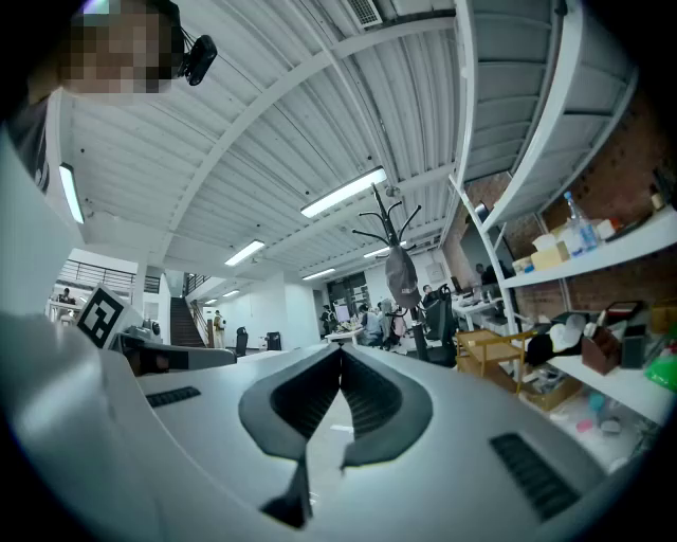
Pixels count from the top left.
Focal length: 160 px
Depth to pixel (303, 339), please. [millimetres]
It's roughly 4547 mm from the lens.
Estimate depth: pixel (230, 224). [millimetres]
Around 2490 mm.
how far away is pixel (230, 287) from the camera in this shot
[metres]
It's roughly 4.903 m from the lens.
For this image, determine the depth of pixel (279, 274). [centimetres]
483.6 cm or so.
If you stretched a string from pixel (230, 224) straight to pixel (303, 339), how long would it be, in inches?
Just about 145.1 in.
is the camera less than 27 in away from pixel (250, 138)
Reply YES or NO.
NO
